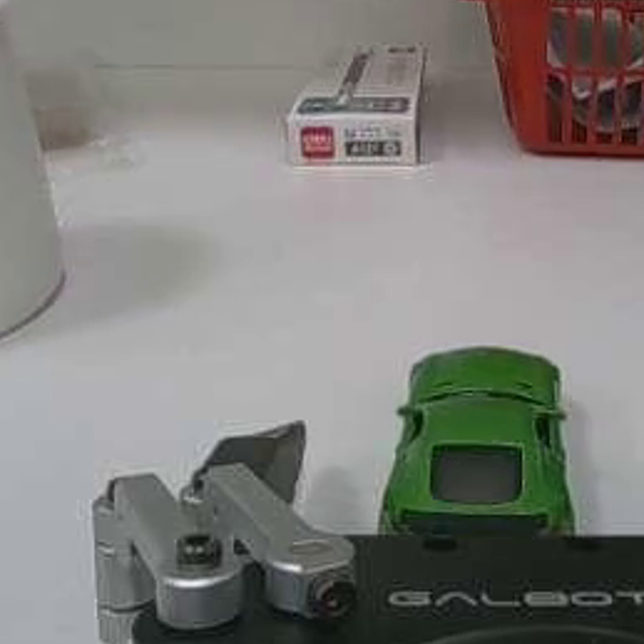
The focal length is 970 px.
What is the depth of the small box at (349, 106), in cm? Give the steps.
Physical size ≈ 5.7 cm
Edges: (292, 106), (418, 106)
Size in the image = 418 - 292 = 126 px
Depth = focal length · physical size / size in the image = 970 · 5.7 / 126 = 43.9 cm
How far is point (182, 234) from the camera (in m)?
0.362
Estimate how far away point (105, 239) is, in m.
0.358
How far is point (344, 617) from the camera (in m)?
0.118
